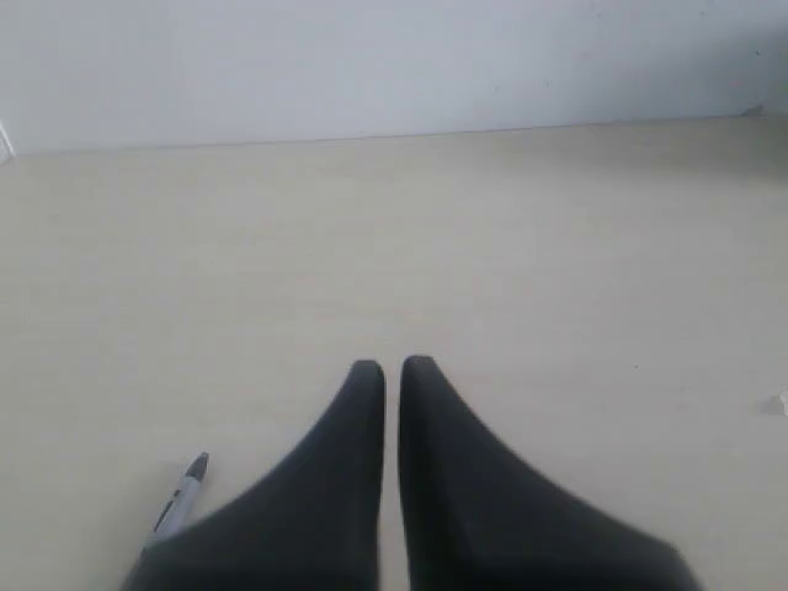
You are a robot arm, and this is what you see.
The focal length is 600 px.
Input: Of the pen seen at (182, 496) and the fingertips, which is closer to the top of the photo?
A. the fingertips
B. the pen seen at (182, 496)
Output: A.
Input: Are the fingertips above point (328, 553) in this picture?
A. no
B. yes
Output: B.
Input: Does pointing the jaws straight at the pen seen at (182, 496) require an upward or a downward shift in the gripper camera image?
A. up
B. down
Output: B.
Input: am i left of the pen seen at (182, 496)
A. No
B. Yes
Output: A.
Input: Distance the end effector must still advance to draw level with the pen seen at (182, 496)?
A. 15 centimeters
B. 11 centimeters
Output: A.
